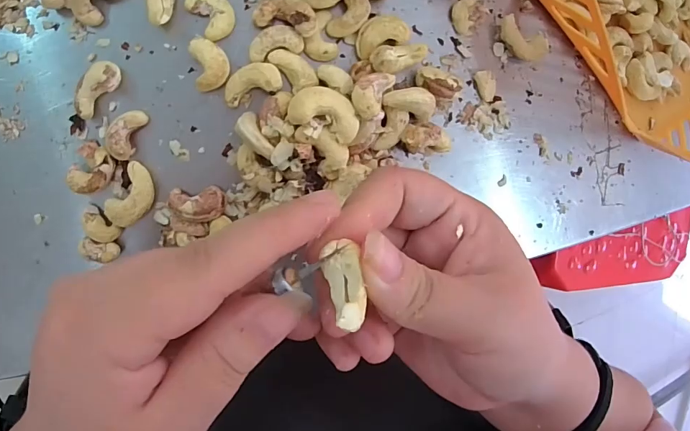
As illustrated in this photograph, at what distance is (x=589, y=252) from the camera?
49.1 centimetres

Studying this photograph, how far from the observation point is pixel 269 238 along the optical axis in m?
0.11

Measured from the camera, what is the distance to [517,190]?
0.724 feet

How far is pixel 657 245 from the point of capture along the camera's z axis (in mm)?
502

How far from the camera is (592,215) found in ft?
0.77

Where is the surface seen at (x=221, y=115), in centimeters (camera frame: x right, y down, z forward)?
(-5.5, -4.6, 19.2)

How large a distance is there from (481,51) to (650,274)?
0.51 m

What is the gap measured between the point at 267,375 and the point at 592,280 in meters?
0.44

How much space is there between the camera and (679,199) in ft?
0.80

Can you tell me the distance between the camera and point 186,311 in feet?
0.34

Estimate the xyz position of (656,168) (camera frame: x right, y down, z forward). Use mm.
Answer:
(204, -34, 235)

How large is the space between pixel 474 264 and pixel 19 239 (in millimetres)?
216

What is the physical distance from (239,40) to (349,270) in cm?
12.6

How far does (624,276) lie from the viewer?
20.15 inches

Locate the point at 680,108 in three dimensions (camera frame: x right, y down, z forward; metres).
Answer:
(0.224, -0.075, 0.225)

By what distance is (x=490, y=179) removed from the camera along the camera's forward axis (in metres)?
0.22

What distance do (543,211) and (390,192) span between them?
12.8 cm

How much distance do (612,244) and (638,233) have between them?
0.05 m
